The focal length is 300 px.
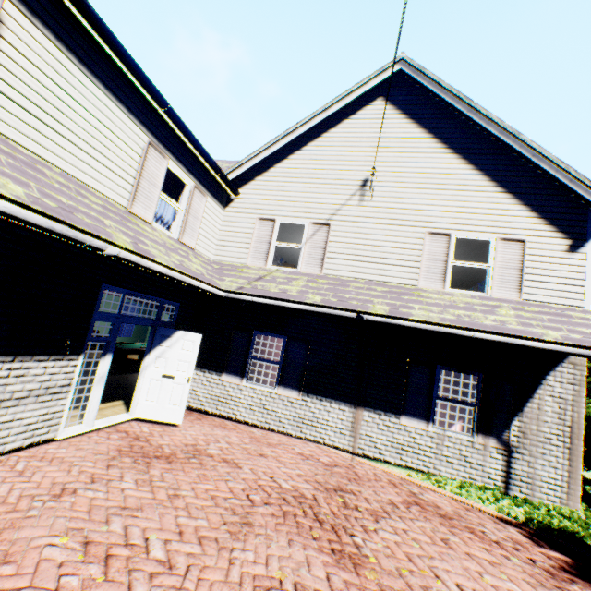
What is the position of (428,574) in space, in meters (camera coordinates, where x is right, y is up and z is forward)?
(1.59, -3.34, 3.54)

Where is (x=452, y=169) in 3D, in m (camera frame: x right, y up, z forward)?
(4.39, 3.53, 8.28)

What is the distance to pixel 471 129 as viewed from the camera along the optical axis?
8.36m

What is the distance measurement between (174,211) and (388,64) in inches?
300

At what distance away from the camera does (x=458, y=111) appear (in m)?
8.20

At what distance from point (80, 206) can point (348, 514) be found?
6250mm

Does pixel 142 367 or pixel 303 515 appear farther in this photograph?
pixel 142 367

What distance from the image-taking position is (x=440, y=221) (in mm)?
8102

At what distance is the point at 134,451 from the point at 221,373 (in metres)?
3.34

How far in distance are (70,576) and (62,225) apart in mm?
3620

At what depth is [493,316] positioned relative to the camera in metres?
6.70

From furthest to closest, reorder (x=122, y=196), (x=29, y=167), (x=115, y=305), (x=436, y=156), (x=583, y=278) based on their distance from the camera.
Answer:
1. (x=115, y=305)
2. (x=436, y=156)
3. (x=583, y=278)
4. (x=122, y=196)
5. (x=29, y=167)

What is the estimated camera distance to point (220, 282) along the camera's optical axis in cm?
820

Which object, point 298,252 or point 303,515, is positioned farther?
point 298,252

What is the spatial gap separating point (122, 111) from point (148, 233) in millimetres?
2311

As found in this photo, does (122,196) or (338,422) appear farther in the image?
(338,422)

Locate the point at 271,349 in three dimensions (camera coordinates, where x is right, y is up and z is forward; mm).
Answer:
(-1008, -2312, 12648)

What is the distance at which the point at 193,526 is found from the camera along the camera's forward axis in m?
3.74

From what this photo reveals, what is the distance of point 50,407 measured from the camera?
204 inches

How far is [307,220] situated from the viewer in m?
9.02

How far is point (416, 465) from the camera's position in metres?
7.18

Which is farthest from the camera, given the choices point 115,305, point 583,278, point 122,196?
point 115,305

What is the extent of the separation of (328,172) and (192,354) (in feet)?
21.7
